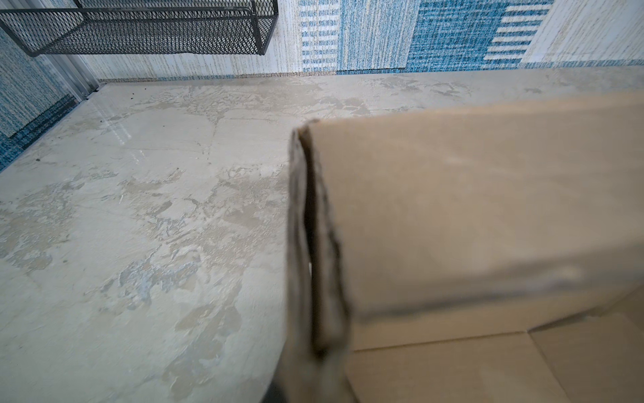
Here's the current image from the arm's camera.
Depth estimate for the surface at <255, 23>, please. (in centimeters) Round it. 25
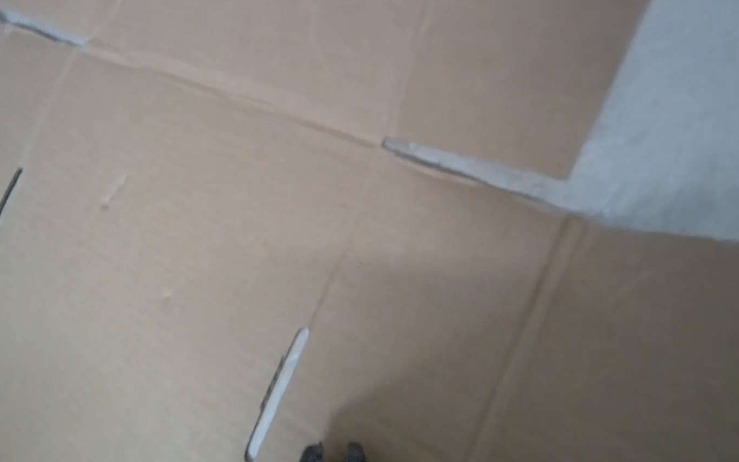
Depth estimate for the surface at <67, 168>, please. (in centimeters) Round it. 13
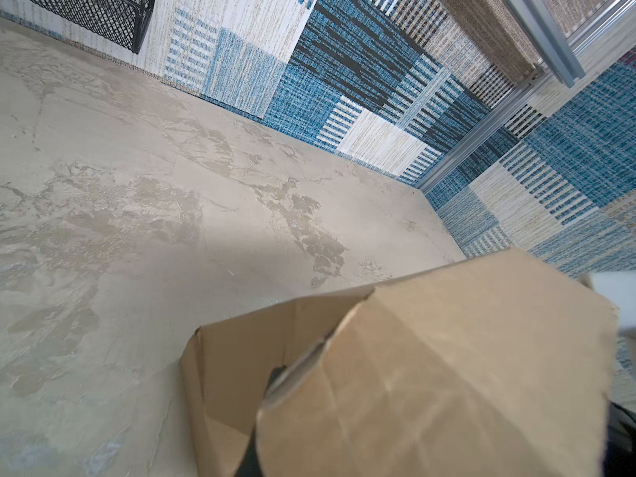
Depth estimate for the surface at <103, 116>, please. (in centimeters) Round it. 30
